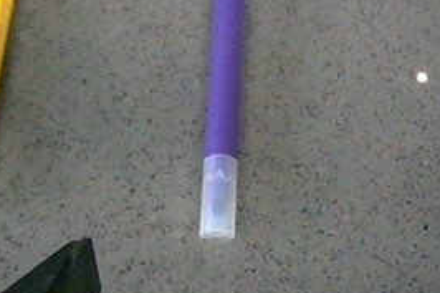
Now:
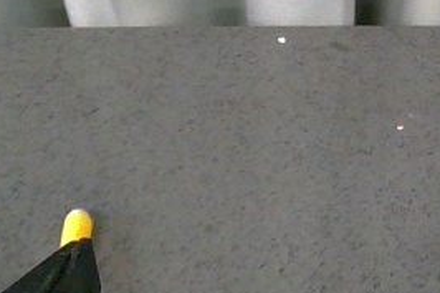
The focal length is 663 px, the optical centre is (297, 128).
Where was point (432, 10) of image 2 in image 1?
out of view
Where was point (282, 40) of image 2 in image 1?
out of view
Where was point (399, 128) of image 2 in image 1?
out of view
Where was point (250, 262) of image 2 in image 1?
[202, 32]
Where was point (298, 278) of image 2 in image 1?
[254, 56]
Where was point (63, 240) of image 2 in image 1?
out of view
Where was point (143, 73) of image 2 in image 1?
out of view
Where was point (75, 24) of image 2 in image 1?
out of view
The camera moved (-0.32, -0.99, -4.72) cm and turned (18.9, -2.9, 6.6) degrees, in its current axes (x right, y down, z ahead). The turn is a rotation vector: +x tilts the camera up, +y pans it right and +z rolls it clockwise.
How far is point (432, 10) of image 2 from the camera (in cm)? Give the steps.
Match in image 1: out of view, so can't triangulate
Depth by eye ≈ 54.0 cm
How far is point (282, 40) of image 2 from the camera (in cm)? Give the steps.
Match in image 1: out of view, so can't triangulate
Depth by eye ≈ 52.8 cm
